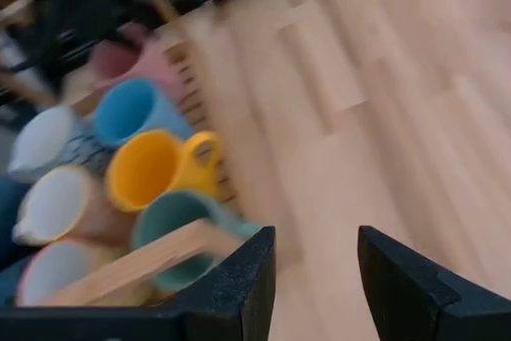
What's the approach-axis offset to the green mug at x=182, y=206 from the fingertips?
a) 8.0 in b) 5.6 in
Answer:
a
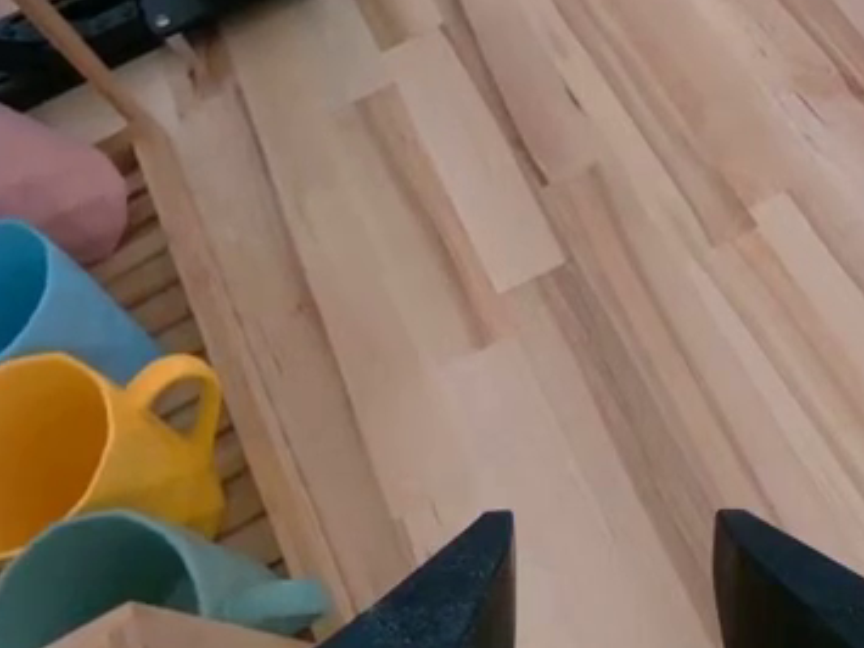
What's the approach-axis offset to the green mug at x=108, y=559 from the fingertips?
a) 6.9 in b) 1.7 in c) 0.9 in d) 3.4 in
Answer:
a
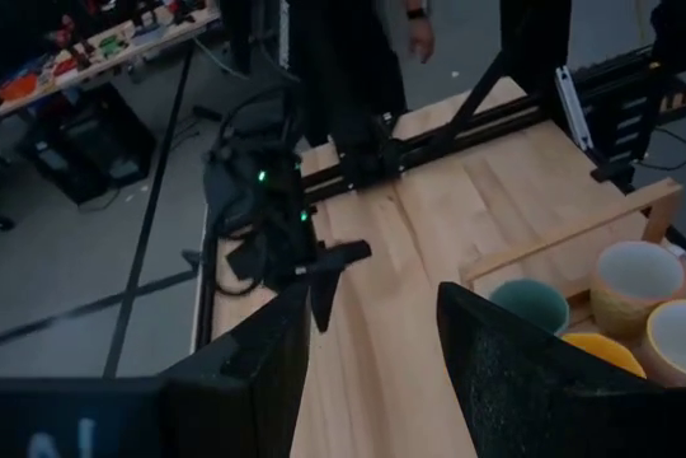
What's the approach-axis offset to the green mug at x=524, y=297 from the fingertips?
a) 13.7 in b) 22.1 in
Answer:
a
